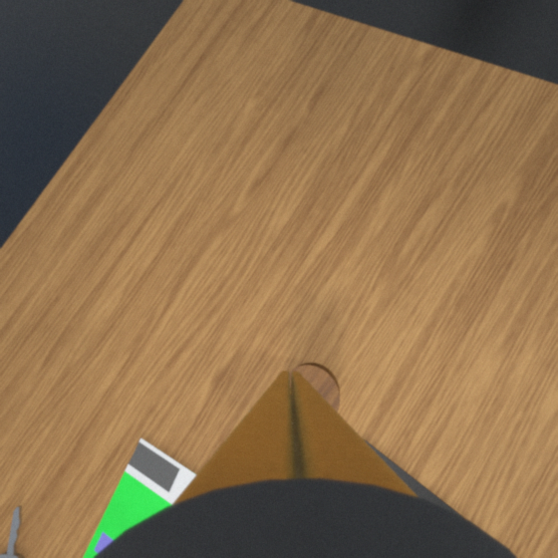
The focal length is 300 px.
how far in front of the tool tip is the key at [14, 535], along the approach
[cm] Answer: About 6.1 cm.
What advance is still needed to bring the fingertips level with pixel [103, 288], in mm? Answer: About 123 mm.
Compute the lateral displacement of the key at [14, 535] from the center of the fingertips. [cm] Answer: 19.9 cm left.
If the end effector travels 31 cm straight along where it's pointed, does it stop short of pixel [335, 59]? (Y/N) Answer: N.
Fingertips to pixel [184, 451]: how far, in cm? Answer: About 13.1 cm.
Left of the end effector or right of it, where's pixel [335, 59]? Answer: Right.
